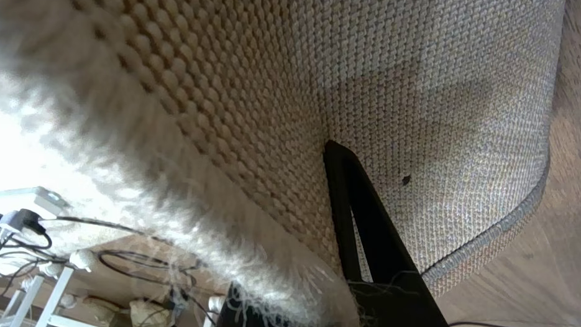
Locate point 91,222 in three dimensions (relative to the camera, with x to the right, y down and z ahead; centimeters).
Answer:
(-47.9, 14.2, 95.1)

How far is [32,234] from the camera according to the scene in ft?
3.129

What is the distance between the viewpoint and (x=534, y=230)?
21.30 inches

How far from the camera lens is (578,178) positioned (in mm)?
424

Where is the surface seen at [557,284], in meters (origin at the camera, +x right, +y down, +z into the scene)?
(0.445, 0.202, 0.675)

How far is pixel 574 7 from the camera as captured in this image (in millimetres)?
261

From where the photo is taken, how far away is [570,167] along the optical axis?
16.20 inches

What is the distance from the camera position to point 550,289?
2.284 ft

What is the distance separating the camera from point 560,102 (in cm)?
33.4

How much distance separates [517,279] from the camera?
2.277 feet

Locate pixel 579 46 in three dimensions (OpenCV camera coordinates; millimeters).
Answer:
(198, -80, 284)

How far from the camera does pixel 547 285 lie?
2.247ft
